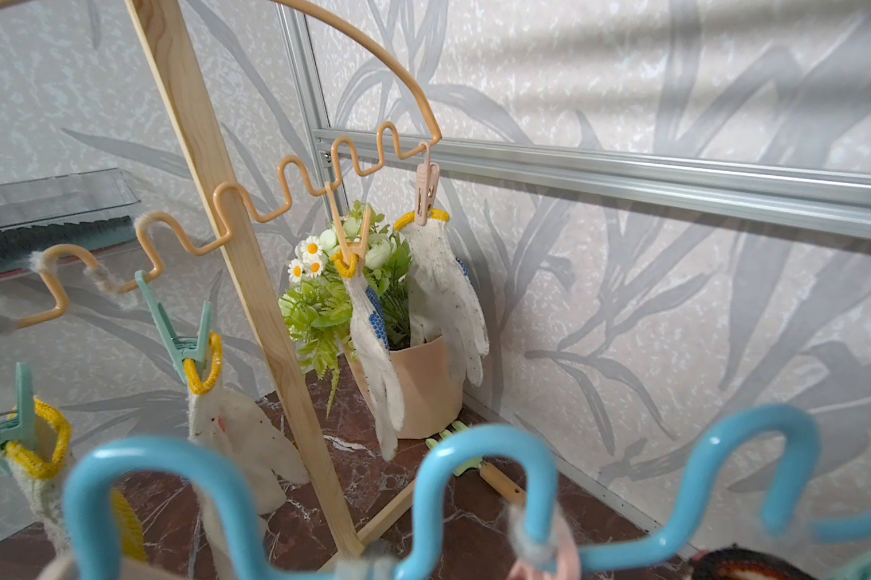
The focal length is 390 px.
**Would moving the gripper 3 in in its pointing direction leave it still before the mint green clip at column 183, row 347? (Y/N)**
Y

**How far off is the pink clothespin at column 427, row 173 from the fingertips in each gripper direction?**
Left by 1.5 in; up by 2.0 in; forward by 13.8 in

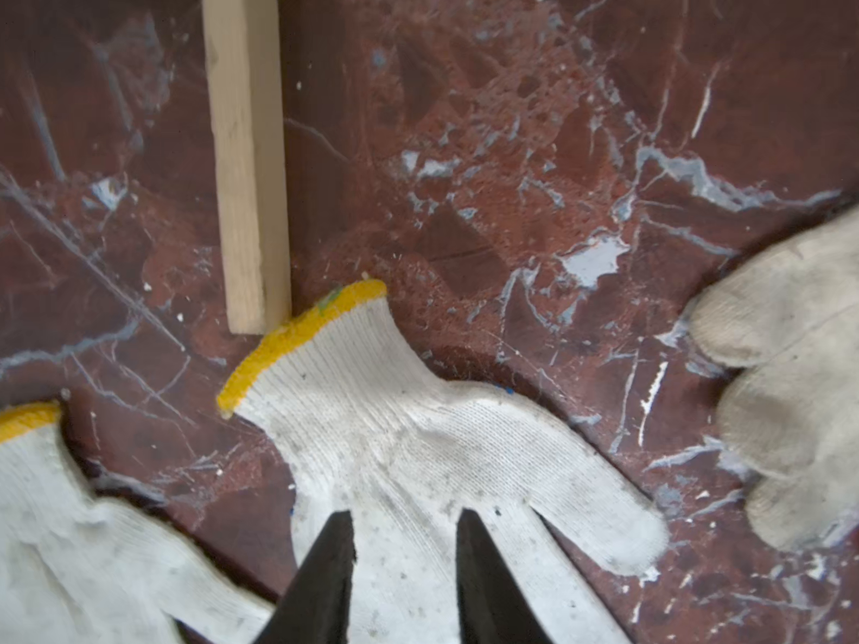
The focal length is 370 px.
**Would moving the gripper 3 in in its pointing direction leave it still before the white glove at column 814, row 315? (Y/N)**
N

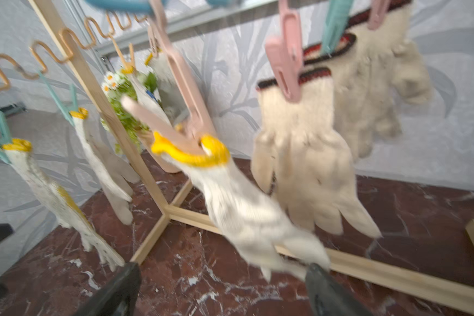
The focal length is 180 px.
**Would moving the gripper 13 in in its pointing direction leave it still before the mint green clip at column 3, row 140? (Y/N)**
N

